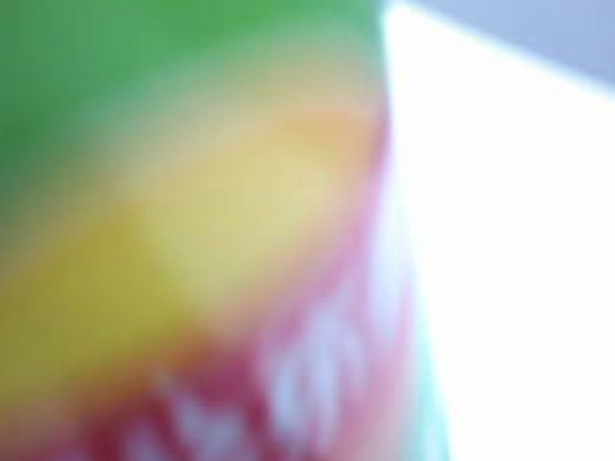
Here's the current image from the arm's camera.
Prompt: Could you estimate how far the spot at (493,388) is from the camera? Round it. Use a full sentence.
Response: The spot at (493,388) has a depth from the camera of 10in.

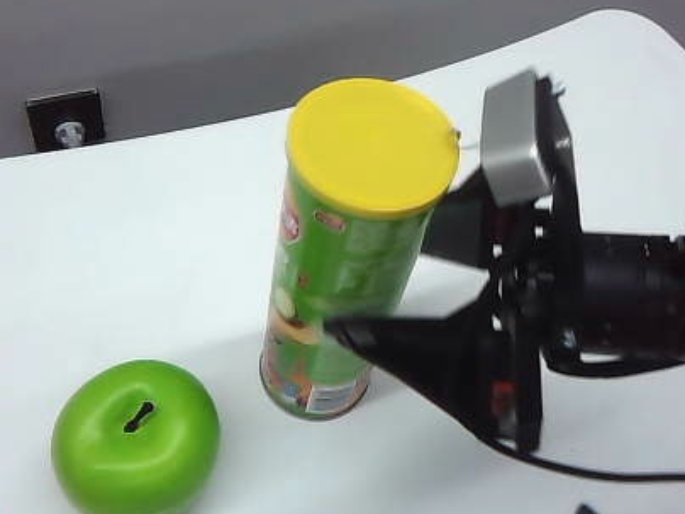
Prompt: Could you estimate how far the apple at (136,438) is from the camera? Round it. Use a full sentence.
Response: The apple at (136,438) has a depth from the camera of 15in.

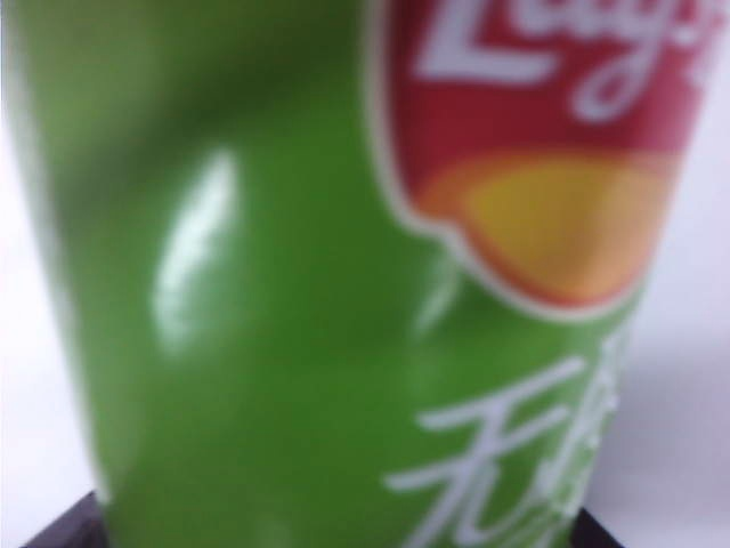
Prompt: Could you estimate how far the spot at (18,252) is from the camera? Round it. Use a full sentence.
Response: The spot at (18,252) has a depth from the camera of 5in.

